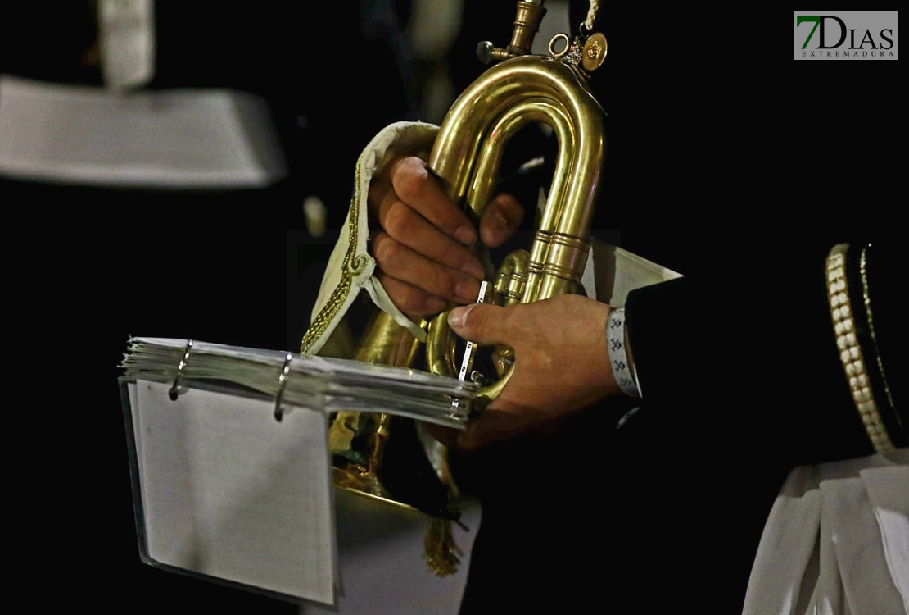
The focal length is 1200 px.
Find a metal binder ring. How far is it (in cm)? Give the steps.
Position in the image: (281, 389)
Edge pixels: (276, 421), (288, 352)
Apparent size = √((288 − 276)² + (421 − 352)²) = 70 px
True size ≈ 4.8 cm
Distance = focal length × true size / apparent size = 1200 × 4.8 / 70 = 82.3 cm
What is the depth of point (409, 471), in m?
1.106
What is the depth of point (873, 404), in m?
0.850
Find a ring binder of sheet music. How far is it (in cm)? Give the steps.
Position in the image: (253, 455)
Edge pixels: (133, 496), (473, 384)
Apparent size = √((473 − 133)² + (496 − 384)²) = 358 px
True size ≈ 26.1 cm
Distance = focal length × true size / apparent size = 1200 × 26.1 / 358 = 87.5 cm
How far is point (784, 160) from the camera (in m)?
1.007
